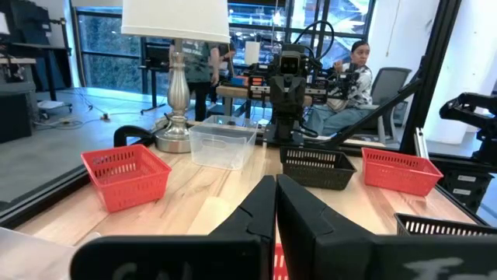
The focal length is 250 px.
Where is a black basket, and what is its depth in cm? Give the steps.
Location: (320, 168)
Edges: (282, 164), (353, 172)
Size in pixels = √((353 − 282)² + (172 − 164)²) = 71 px
Real size ≈ 14.4 cm
Distance = focal length × real size ÷ size in pixels = 250 × 14.4 ÷ 71 = 50.7 cm
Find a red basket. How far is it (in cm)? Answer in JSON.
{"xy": [128, 171], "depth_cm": 52.0}
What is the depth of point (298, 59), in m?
0.591
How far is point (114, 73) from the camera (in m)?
4.467
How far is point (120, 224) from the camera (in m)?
0.367
